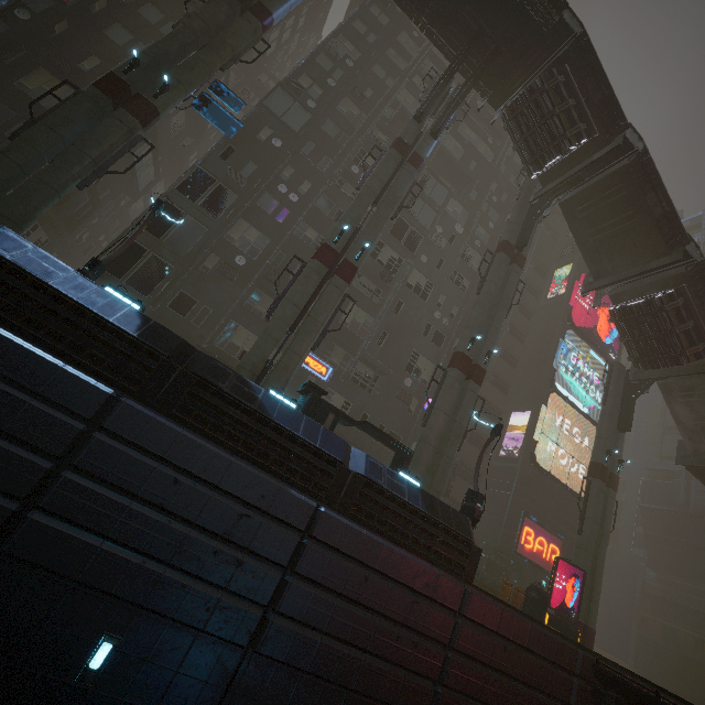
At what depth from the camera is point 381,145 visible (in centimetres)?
2919

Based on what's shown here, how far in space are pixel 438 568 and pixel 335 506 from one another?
14.3 ft

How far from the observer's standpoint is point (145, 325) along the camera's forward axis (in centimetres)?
985

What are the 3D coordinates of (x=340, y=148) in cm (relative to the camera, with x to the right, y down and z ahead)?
(-89, -1575, 2717)

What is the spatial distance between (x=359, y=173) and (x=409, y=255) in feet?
24.2

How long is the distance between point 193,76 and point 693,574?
6279 centimetres

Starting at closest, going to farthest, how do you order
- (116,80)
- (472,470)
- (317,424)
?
(317,424) → (116,80) → (472,470)

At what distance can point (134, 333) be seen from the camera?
31.0 ft

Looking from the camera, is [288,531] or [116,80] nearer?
[288,531]

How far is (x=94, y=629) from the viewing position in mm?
7625

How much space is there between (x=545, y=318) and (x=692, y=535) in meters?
30.7

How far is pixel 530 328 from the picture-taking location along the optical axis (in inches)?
1417

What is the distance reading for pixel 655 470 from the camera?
45.8 metres

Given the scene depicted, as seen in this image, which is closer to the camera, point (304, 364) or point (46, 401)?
point (46, 401)

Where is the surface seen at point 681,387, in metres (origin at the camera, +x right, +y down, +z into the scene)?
(22.15, 2.34, 23.75)

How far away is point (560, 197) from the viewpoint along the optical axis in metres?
23.8

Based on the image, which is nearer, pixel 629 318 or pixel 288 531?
pixel 288 531

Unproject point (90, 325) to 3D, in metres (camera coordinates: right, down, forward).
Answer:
(-6.66, -0.69, 8.98)

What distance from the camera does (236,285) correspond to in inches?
850

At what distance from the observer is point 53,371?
800 cm

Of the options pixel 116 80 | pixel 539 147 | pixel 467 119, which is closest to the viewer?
pixel 116 80

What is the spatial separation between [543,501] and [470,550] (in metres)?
19.5

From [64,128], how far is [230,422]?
12.8 m
